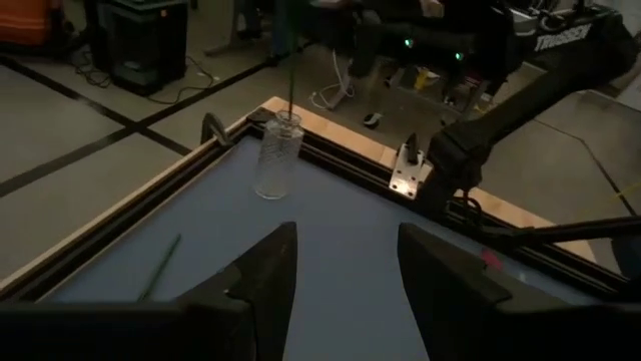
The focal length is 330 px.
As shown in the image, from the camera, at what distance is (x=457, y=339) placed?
71mm

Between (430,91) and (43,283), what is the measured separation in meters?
3.692

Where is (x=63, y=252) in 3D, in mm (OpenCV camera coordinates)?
(-277, 73, 342)

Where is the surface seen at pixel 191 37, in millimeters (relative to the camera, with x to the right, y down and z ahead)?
(-1288, -1433, 3168)

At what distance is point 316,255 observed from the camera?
453 mm

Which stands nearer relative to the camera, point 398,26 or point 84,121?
point 398,26

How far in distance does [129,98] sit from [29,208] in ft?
3.347

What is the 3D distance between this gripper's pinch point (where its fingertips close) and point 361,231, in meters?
0.413

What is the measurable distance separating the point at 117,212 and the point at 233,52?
3.136m

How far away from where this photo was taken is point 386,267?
18.55 inches

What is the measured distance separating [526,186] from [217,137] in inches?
115.51

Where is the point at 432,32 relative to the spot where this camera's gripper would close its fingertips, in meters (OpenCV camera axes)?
(0.107, -0.180, 0.235)

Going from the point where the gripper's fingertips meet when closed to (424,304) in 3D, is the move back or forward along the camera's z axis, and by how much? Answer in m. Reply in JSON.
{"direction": "back", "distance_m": 0.024}

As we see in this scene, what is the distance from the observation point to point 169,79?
7.817ft

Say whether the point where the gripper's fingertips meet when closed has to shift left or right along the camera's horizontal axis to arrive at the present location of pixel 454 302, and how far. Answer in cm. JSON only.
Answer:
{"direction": "right", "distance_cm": 1.9}

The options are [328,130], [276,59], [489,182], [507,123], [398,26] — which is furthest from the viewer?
[276,59]

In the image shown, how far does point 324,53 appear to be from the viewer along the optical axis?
3.765 meters

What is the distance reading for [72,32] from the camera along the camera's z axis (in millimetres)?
2305

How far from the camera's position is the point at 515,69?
0.387 meters

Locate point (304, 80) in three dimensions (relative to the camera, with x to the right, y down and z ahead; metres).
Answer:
(-0.167, -0.968, 3.061)

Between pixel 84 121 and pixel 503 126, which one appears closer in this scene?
pixel 503 126

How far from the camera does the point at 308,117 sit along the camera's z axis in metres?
0.742

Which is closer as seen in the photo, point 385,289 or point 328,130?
point 385,289

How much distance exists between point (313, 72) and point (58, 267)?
10.457 ft

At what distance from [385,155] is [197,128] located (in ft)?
5.466

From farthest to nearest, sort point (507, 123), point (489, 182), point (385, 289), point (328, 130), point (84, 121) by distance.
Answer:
point (489, 182)
point (84, 121)
point (328, 130)
point (507, 123)
point (385, 289)

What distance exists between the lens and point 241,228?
0.451m
